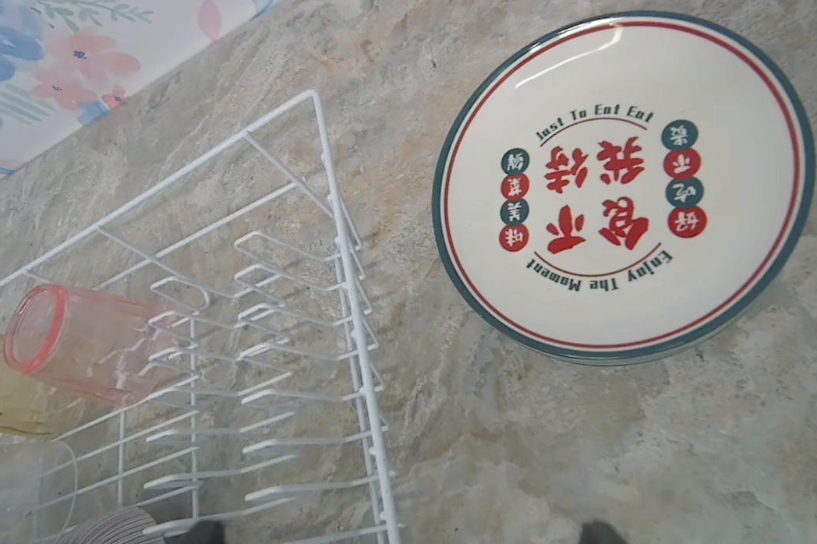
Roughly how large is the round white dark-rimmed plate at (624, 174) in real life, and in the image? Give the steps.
Real size ≈ 19.9 cm
Edges: (495, 326), (752, 45)
Size in the image = sqrt((752 - 495)^2 + (326 - 45)^2) = 381 px
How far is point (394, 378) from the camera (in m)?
0.364
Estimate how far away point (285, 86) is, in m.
0.514
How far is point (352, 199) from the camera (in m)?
0.430
